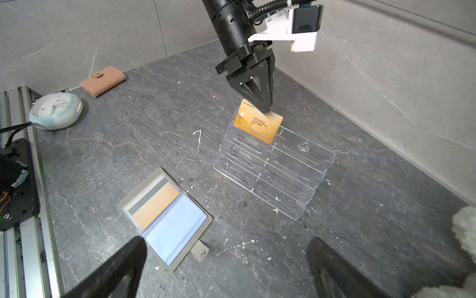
Horizontally, the card holder at (185, 226) is offset from the gripper to the left.
Along where the gripper points, the separation between its tips and the card holder at (185, 226) is 15.1 centimetres.
